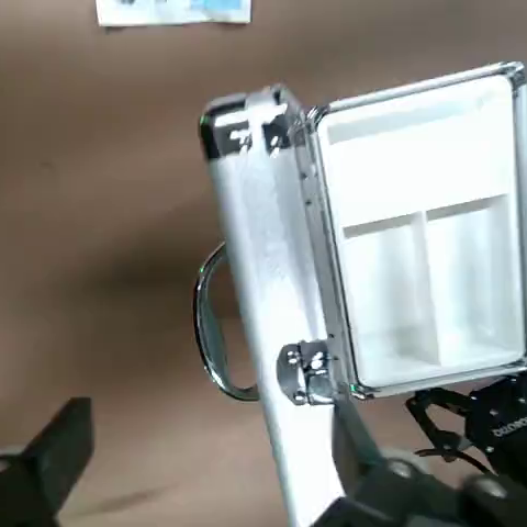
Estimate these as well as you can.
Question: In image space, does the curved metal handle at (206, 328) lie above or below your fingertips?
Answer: The curved metal handle at (206, 328) appears above the fingertips in the camera image.

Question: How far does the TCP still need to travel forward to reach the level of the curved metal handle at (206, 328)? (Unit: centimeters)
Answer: 11.2 centimeters more.

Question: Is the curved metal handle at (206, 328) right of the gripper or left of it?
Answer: Left, judging by the image.

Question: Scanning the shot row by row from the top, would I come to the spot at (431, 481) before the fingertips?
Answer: No.

